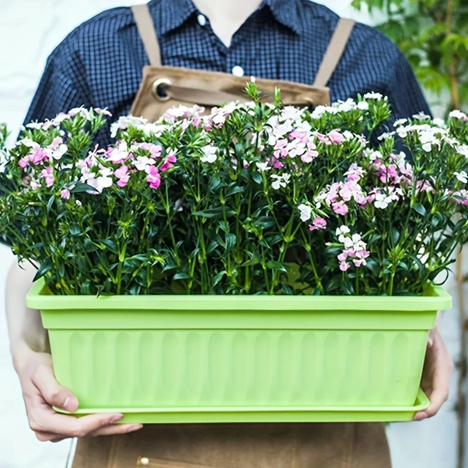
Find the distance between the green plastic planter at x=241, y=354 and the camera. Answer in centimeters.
Its depth is about 97.2 cm.
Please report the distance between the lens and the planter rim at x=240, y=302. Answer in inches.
It's 36.9 in away.
